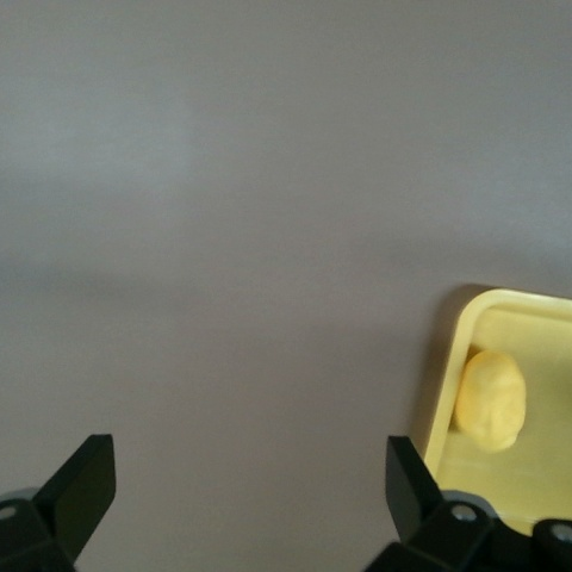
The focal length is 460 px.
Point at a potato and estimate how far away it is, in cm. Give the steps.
Location: (489, 410)
Edges: (482, 448), (501, 353)
Size in the image = √((501 - 482)² + (448 - 353)²) = 97 px
Actual size ≈ 8.8 cm
Distance from the camera = focal length · actual size / size in the image = 460 · 8.8 / 97 = 41.7 cm
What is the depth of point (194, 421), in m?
0.49
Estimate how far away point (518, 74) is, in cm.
39.4
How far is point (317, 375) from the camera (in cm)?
46.4
